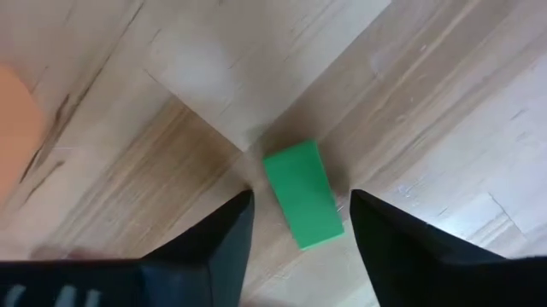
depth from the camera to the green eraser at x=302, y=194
0.105 m

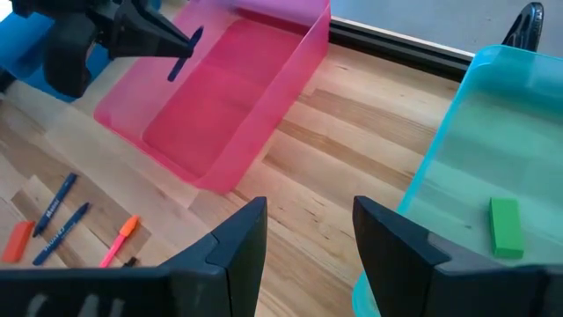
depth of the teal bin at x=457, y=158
0.283 m

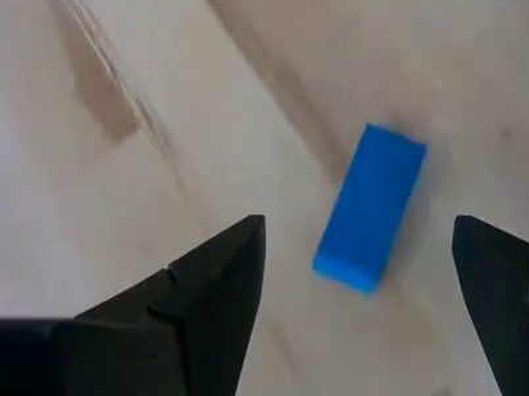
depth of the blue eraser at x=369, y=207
0.131 m

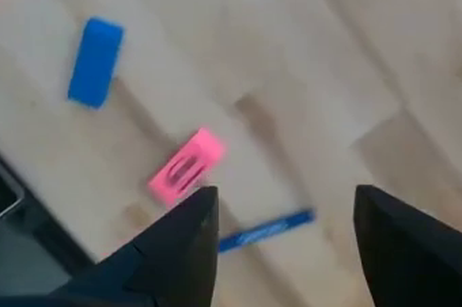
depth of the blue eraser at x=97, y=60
0.259 m

